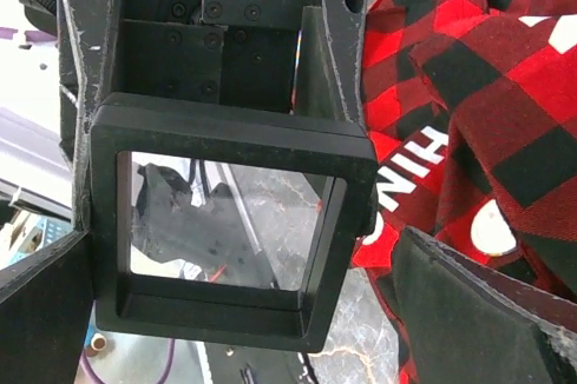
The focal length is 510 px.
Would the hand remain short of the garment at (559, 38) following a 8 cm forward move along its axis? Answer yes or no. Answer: Yes.
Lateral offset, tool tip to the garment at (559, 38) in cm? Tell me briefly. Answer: 15.2 cm right, roughly.
